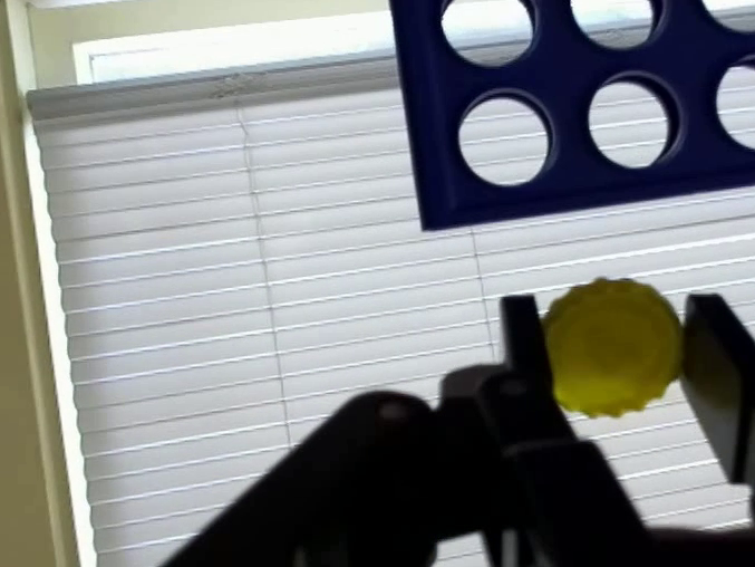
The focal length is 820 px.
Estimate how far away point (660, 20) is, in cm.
21.9
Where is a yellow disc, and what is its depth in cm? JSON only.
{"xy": [610, 324], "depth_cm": 16.5}
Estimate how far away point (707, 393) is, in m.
0.151
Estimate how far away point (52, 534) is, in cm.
68.4
